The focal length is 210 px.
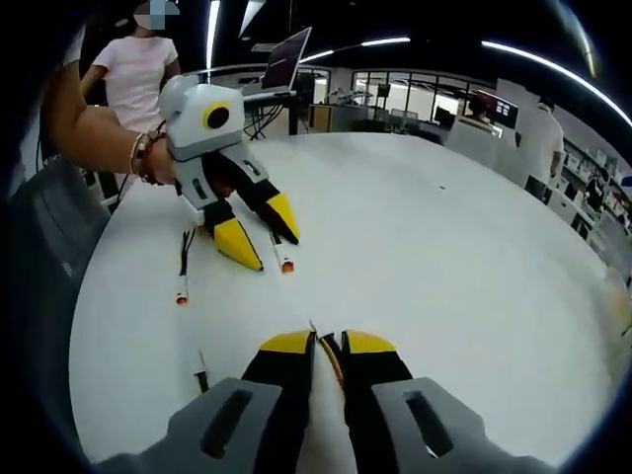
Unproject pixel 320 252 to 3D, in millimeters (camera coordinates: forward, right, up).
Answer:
(192, -2, -11)

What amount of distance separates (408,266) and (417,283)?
22 mm

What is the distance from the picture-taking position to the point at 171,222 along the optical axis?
219 millimetres

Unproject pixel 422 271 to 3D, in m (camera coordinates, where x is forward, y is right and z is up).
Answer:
(0.178, 0.093, -0.029)

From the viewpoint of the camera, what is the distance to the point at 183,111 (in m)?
0.124

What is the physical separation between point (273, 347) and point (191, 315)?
0.276ft

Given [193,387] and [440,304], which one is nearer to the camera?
[193,387]

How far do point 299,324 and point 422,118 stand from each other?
5453 millimetres

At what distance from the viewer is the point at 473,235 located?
0.760 feet

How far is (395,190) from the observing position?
12.47 inches

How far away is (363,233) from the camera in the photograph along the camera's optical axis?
0.219 meters

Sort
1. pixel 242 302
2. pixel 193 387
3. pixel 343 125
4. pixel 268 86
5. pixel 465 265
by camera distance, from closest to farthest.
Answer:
pixel 193 387 < pixel 242 302 < pixel 465 265 < pixel 268 86 < pixel 343 125

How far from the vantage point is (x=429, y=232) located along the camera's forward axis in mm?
229

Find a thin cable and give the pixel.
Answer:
(328, 354)

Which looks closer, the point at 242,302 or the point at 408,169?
the point at 242,302

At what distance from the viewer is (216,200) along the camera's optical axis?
16.4cm

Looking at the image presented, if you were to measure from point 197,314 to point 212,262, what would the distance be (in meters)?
0.057

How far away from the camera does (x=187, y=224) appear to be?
0.711 feet
